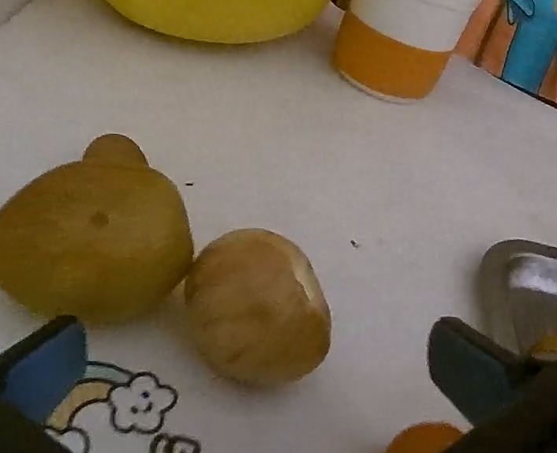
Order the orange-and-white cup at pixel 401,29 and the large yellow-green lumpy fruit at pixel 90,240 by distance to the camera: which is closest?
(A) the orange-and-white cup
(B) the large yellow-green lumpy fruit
(B)
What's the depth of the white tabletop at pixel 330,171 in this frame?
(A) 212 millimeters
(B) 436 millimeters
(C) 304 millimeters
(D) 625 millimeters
(C)
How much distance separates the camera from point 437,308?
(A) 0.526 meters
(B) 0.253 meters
(B)
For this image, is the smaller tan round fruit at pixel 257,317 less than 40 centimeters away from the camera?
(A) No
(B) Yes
(B)
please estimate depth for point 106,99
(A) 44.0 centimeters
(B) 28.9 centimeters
(B)
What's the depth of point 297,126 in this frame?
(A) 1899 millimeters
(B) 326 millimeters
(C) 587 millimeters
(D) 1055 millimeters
(B)
